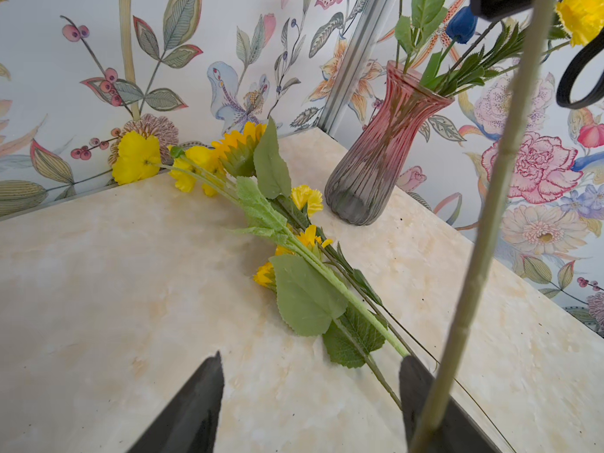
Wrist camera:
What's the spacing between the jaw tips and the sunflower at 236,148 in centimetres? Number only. 29.3
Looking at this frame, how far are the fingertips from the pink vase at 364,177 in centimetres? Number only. 36.3
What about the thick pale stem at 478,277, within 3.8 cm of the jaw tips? no
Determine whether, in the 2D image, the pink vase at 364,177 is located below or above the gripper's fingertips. above
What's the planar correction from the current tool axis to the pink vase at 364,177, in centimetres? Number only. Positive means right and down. 7.7, 7.1
